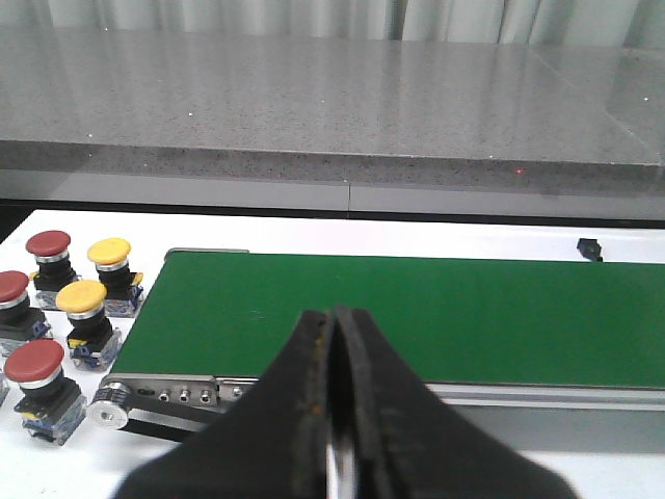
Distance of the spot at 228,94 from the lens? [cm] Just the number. 79.5
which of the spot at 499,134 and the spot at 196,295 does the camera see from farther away spot at 499,134
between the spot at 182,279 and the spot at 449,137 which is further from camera spot at 449,137
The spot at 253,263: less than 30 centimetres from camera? no
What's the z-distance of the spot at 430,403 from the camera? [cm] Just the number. 7.8
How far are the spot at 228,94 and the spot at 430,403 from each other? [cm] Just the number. 77.5
